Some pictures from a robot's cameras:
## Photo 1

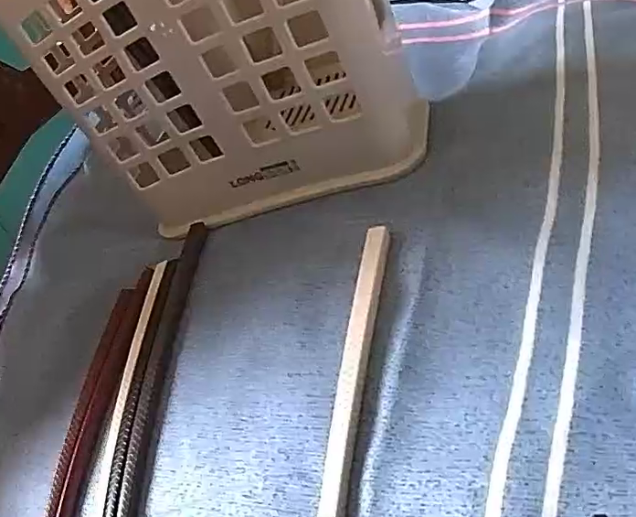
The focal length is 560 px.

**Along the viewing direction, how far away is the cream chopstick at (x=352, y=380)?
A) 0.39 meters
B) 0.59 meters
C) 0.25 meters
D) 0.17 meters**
D)

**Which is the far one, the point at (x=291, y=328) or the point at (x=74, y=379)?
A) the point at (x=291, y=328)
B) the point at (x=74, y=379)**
B)

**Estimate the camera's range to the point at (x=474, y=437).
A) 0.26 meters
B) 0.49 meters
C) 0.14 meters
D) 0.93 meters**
C)

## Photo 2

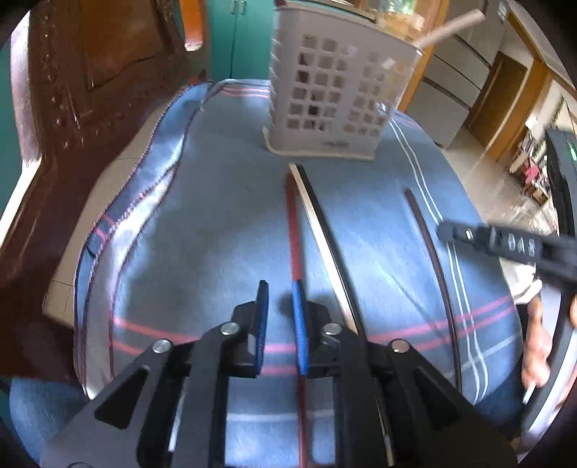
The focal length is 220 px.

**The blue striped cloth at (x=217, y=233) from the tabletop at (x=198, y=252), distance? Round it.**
0.02 meters

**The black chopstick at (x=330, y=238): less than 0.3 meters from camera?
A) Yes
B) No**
A)

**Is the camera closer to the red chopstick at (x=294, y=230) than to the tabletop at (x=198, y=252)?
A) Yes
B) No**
B)

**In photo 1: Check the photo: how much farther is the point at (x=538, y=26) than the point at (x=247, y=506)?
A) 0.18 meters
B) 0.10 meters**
B)

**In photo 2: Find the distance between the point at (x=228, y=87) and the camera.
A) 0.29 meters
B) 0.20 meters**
A)

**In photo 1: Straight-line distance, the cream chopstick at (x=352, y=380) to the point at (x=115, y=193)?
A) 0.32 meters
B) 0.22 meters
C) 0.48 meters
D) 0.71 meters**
B)

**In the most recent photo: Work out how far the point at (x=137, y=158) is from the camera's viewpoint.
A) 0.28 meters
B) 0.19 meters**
B)

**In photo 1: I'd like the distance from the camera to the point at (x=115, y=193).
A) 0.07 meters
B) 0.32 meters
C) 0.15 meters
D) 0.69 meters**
B)

